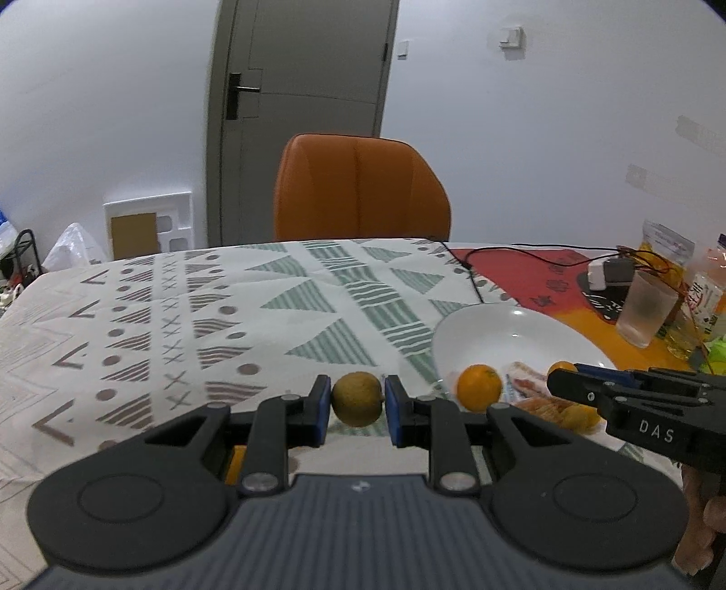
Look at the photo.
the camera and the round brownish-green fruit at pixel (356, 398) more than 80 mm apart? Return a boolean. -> true
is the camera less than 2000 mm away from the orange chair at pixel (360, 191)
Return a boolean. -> true
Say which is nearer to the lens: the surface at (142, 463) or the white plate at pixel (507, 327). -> surface at (142, 463)
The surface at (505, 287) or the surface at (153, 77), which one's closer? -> surface at (505, 287)
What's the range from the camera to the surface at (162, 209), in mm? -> 1361
